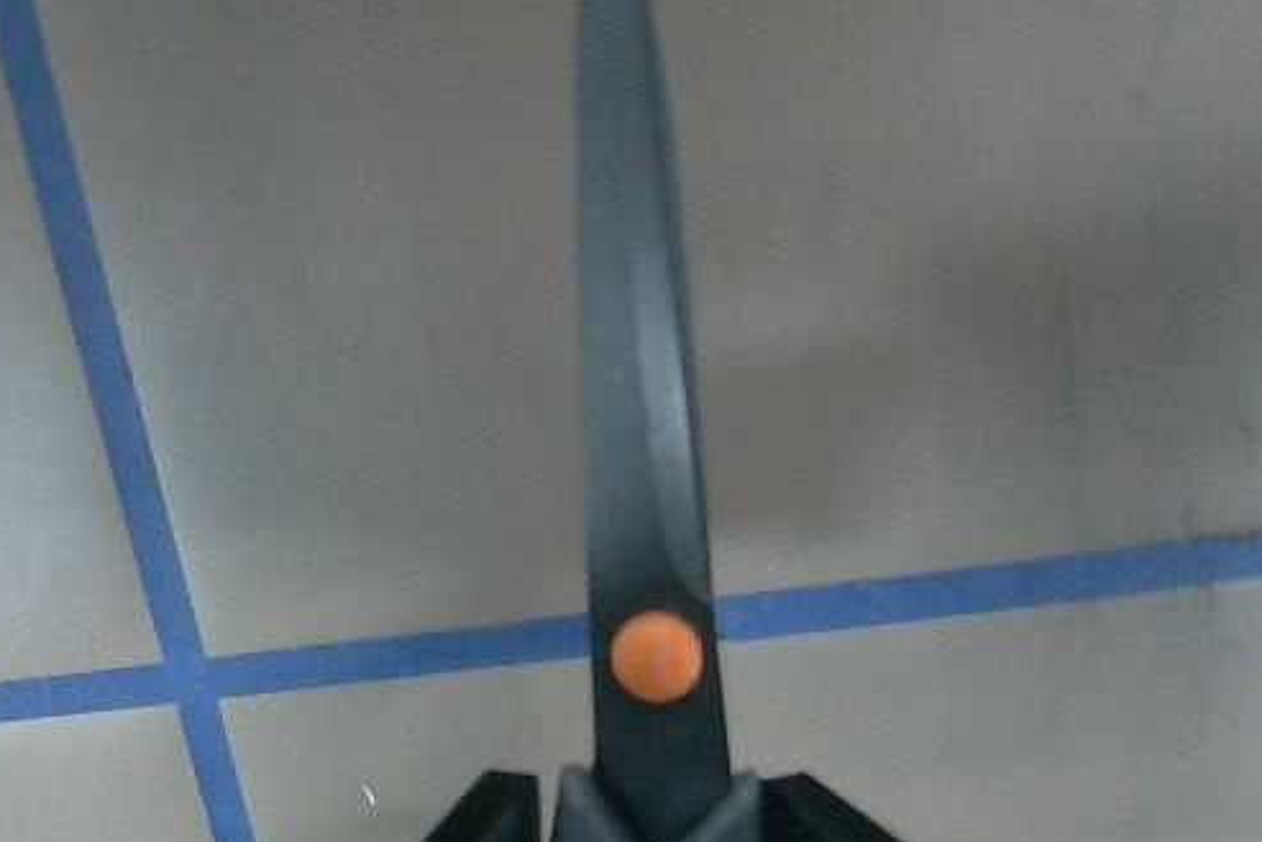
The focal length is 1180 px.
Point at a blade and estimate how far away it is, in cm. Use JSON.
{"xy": [659, 753], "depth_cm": 13.7}
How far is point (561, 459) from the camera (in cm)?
25.0
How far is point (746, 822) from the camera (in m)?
0.134
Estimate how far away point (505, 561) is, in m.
0.256
